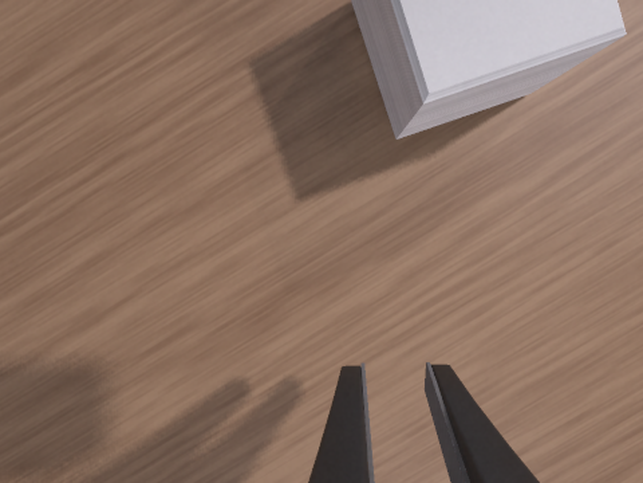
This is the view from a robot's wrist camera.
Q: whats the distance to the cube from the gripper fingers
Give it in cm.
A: Roughly 7 centimeters.
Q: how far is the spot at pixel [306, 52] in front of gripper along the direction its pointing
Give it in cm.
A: Roughly 7 centimeters.
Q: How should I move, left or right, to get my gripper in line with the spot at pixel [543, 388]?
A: Right.
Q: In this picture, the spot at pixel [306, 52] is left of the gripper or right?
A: Left.
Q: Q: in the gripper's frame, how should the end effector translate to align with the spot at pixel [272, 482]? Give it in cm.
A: Left: 3 centimeters, down: 7 centimeters.
